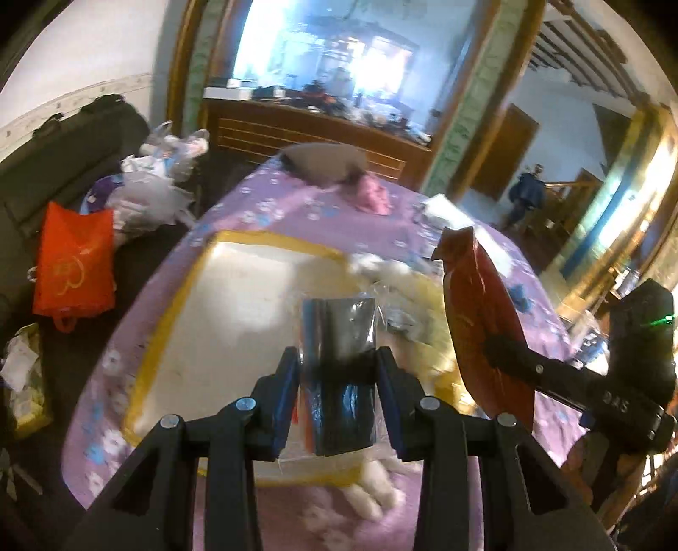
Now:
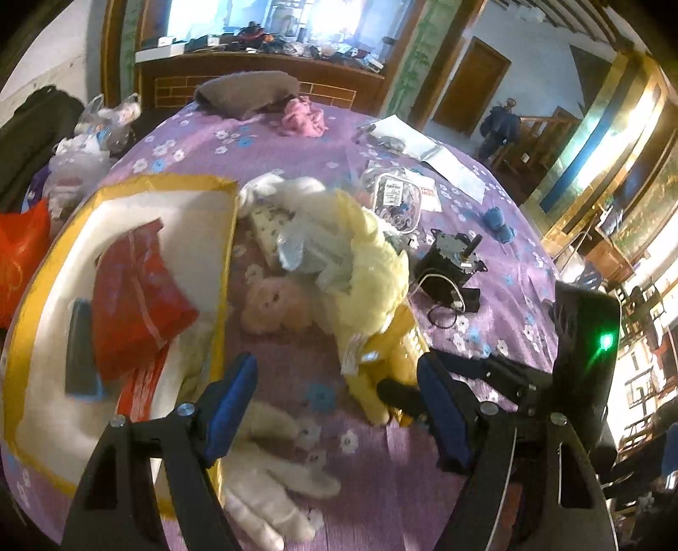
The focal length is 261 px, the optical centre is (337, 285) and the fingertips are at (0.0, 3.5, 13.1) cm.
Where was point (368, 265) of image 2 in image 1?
[444, 328]
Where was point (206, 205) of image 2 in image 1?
[317, 268]
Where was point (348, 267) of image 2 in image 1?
[427, 328]
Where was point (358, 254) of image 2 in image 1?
[436, 320]
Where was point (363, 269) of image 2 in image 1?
[441, 331]
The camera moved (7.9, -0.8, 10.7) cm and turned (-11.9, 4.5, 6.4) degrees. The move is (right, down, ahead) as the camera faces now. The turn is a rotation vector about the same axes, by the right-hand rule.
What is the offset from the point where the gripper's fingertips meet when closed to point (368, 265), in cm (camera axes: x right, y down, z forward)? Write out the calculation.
In image 1: (444, 328)
Lens distortion: too large to triangulate
Depth ≈ 19.5 cm
Right of the camera = (x − centre x) × depth ÷ focal length = (368 − 337) × 19.5 ÷ 261 = 2.3 cm
Down from the camera = (y − centre y) × depth ÷ focal length = (265 − 285) × 19.5 ÷ 261 = -1.5 cm
From the fingertips = (right, down, depth) − fingertips = (2.3, -1.5, 19.5) − (0.0, 3.5, 13.1) = (2.3, -5.0, 6.4) cm
Would closing now pinch that exact spot? no
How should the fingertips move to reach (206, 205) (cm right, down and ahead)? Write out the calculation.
In image 1: (317, 268)
Lens distortion: too large to triangulate
Depth ≈ 25.4 cm
Right of the camera ≈ -14.7 cm
Down from the camera ≈ -9.0 cm
From the fingertips = (right, down, depth) − fingertips = (-14.7, -9.0, 25.4) − (0.0, 3.5, 13.1) = (-14.7, -12.5, 12.3) cm
Would closing now pinch that exact spot? no
